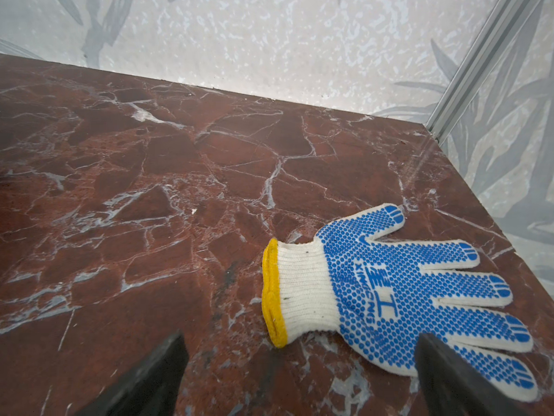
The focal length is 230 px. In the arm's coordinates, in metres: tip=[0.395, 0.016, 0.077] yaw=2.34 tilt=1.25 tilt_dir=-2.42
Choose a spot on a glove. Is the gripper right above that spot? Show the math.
Glove: at (349, 283)
Going straight down, the gripper lands at: (278, 382)
Offset right in the picture: about 0.050 m
Offset up in the picture: about 0.059 m
Picture right, in the arm's axes = (cos(yaw), sin(yaw)) = (cos(2.34), sin(2.34)) = (-0.696, 0.718)
Picture up, in the arm's axes = (-sin(yaw), cos(yaw)) = (-0.718, -0.696)
Move = offset right * picture right + offset up * picture up = 0.050 * (-0.696, 0.718) + 0.059 * (-0.718, -0.696) = (-0.077, -0.005) m
Target = tip + move = (0.395, 0.016) + (-0.077, -0.005) = (0.318, 0.011) m
Distance to move = sqrt((-0.077)^2 + (-0.005)^2) = 0.077 m
Lined up (within 0.02 m)? 0.077 >= 0.02, so no
